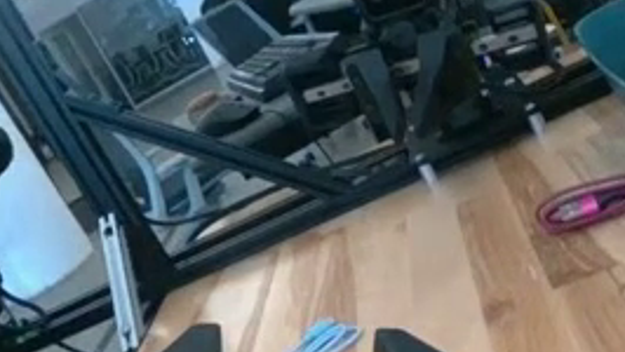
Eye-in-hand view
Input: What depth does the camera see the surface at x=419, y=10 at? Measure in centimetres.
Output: I'd estimate 56.3 cm.
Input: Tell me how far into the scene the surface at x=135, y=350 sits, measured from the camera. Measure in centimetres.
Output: Somewhere near 71.4 cm.
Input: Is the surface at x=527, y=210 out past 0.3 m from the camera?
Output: yes
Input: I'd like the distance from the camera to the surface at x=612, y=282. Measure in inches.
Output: The surface at x=612, y=282 sits about 17.8 in away.
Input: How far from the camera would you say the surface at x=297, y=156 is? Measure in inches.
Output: Its depth is about 42.0 in.
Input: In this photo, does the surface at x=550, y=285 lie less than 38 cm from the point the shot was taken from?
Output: no
